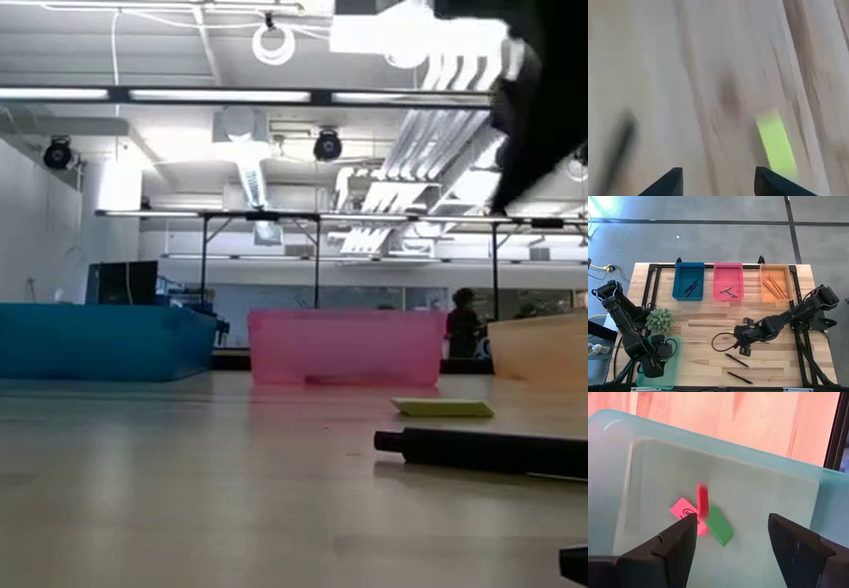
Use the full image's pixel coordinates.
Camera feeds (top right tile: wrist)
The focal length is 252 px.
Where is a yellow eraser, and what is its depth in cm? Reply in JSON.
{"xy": [777, 146], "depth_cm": 20.3}
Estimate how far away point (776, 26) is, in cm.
21.5
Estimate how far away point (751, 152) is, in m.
0.203
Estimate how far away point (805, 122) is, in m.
0.203
